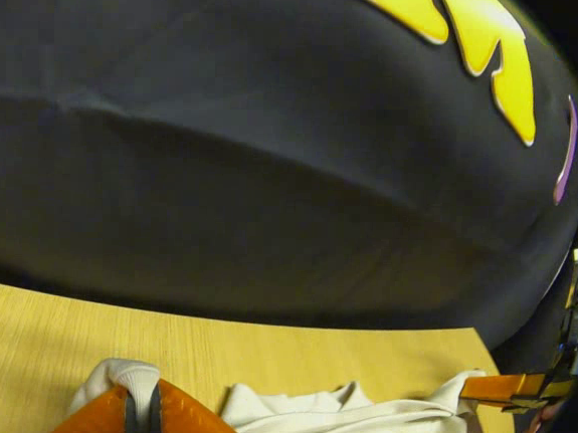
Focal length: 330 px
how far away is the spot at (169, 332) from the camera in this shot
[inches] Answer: 8.9in
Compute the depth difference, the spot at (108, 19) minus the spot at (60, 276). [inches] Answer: -2.8in
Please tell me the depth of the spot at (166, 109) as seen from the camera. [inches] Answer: 6.8in
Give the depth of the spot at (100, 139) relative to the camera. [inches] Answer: 6.5in
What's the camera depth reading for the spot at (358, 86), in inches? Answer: 8.2in
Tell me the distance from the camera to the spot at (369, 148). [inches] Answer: 9.3in
